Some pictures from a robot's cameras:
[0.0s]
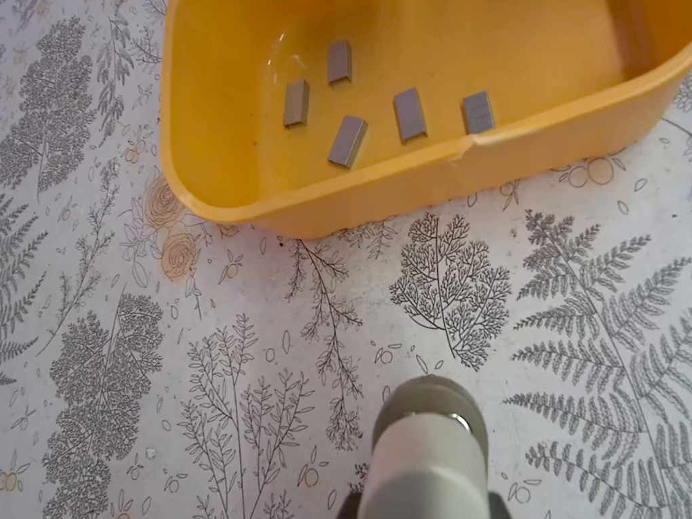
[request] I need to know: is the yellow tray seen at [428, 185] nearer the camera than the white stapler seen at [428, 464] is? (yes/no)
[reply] no
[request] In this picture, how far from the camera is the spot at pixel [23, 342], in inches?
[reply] approx. 13.8 in
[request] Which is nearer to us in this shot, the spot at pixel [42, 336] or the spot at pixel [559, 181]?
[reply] the spot at pixel [559, 181]
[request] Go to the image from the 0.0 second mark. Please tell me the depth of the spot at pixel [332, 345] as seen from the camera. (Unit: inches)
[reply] approx. 9.3 in
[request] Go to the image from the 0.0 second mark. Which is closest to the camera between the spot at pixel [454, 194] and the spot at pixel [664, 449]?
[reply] the spot at pixel [664, 449]
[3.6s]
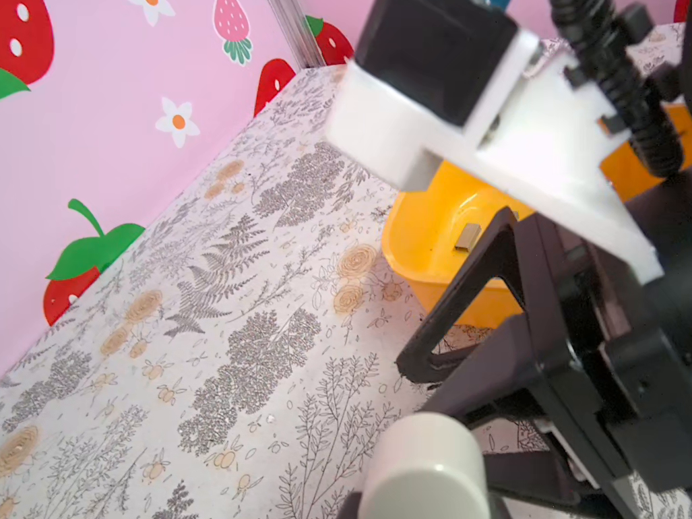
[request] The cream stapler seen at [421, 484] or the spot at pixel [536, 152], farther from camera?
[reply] the spot at pixel [536, 152]
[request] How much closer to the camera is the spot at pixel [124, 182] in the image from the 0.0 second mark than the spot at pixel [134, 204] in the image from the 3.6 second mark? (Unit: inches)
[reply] 12.3 in
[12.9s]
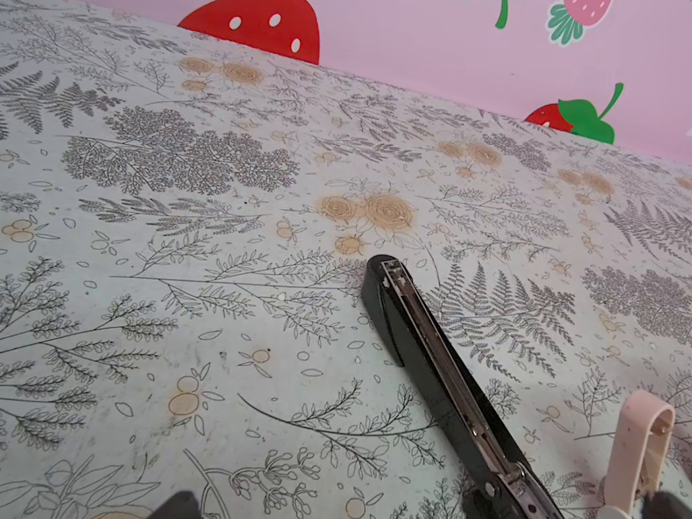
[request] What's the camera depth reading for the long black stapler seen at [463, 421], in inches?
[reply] approx. 8.6 in
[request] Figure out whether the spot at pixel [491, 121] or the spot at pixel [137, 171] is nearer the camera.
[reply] the spot at pixel [137, 171]
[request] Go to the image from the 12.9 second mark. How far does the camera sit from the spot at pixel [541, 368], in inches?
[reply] approx. 11.3 in
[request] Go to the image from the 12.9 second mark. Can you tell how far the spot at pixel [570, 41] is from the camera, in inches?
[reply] approx. 21.2 in
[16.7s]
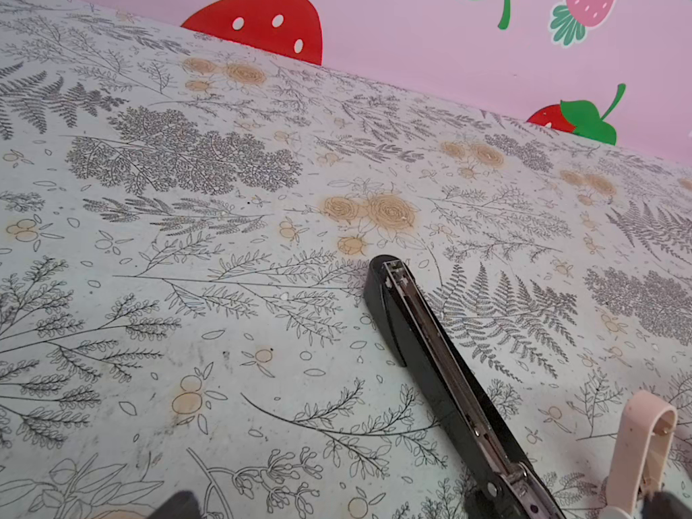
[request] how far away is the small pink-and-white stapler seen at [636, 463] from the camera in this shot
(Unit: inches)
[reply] approx. 7.6 in
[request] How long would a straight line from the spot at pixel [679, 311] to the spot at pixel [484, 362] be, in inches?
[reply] approx. 8.7 in
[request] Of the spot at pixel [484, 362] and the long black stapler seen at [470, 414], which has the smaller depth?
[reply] the long black stapler seen at [470, 414]
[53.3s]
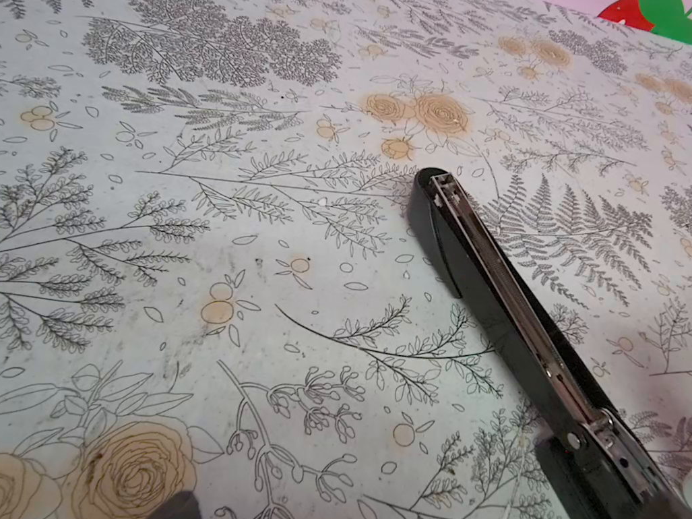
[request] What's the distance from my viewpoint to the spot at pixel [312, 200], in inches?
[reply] approx. 10.0 in
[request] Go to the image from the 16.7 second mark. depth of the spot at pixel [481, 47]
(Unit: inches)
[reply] approx. 21.6 in
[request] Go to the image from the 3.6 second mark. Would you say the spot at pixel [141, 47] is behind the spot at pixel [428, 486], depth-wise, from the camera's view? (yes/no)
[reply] yes
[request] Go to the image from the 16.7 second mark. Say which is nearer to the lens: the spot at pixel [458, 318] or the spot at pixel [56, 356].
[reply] the spot at pixel [56, 356]
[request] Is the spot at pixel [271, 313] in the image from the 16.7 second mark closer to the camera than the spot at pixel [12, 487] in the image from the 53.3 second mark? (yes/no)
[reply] no
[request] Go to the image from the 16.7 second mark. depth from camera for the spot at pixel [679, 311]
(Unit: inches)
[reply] approx. 14.0 in
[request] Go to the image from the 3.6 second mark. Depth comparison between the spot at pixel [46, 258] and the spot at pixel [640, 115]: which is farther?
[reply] the spot at pixel [46, 258]
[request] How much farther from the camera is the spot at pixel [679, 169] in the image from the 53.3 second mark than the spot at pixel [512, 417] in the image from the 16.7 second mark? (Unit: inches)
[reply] 2.7 in
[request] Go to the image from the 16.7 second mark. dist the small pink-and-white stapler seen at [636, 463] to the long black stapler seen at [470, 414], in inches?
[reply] approx. 3.2 in
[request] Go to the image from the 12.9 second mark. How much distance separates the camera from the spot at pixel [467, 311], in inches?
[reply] approx. 12.2 in
